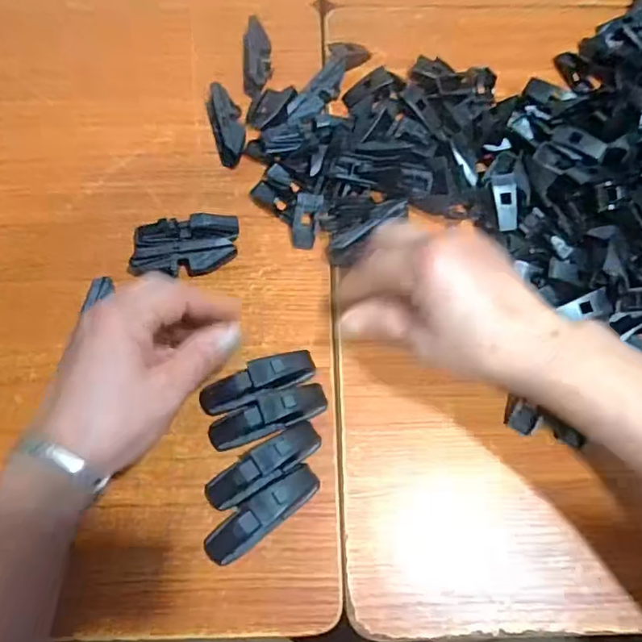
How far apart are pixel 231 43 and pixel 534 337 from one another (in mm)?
374

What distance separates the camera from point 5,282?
15.96 inches

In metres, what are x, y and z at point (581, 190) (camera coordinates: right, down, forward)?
(0.183, -0.092, 0.402)

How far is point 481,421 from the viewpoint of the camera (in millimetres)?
373

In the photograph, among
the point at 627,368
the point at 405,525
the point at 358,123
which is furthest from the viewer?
the point at 358,123

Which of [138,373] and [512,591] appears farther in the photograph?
[512,591]

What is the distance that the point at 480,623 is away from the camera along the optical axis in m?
0.329

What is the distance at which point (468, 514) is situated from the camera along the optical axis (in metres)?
0.348

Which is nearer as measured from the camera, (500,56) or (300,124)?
(300,124)

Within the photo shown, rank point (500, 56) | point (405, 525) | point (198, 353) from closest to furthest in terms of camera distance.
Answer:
point (198, 353) < point (405, 525) < point (500, 56)

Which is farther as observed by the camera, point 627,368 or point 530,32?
point 530,32

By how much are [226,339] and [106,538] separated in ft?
0.461

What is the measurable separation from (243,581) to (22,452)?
147 mm

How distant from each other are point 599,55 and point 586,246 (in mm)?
207

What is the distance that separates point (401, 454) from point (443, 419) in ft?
0.122

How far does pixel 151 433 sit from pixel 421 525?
171mm

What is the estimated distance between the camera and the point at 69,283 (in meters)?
0.405

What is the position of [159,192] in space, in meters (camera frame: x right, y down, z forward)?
(-0.126, -0.100, 0.444)

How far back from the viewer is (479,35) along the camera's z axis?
1.699 feet

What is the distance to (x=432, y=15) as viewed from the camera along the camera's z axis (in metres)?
0.526

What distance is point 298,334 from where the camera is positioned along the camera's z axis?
39.5 cm

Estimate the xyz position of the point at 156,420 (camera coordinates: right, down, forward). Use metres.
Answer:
(-0.084, 0.051, 0.291)

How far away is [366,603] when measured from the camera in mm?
330
